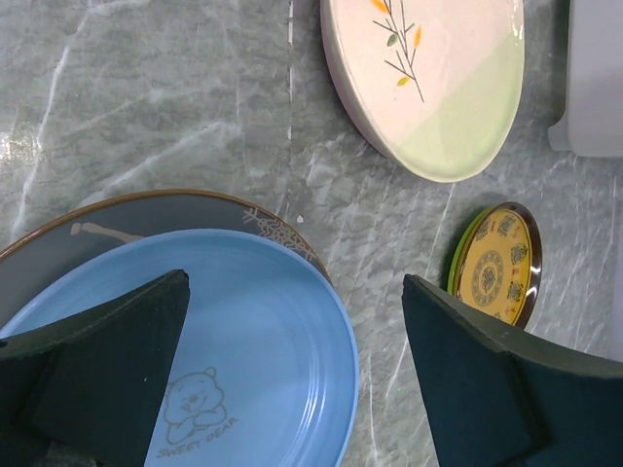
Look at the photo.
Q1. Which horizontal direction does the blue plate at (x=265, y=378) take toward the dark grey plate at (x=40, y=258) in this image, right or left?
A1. left

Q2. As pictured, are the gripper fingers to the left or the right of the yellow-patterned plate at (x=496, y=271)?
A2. left

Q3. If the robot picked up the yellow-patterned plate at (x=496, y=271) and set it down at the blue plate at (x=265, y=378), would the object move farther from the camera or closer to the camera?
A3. closer

